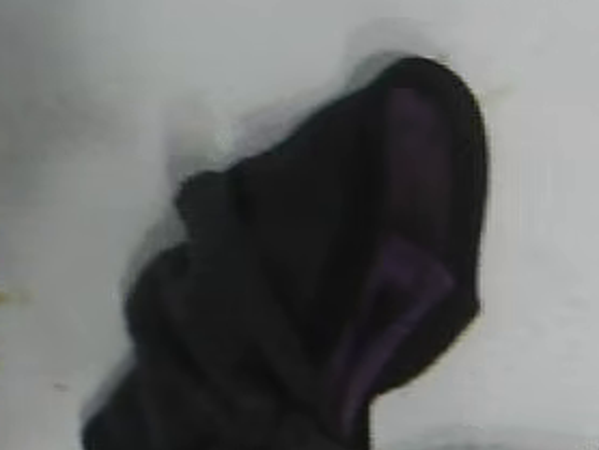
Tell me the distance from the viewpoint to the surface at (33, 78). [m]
It's roughly 0.270 metres from the lens.
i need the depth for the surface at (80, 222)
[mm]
It's about 266 millimetres away.
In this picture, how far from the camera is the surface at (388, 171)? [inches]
It's roughly 9.3 inches from the lens.
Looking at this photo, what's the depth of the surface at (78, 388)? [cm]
It's 26.5 centimetres away.
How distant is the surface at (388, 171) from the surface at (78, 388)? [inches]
Approximately 3.7 inches.
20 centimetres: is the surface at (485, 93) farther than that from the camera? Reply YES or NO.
YES
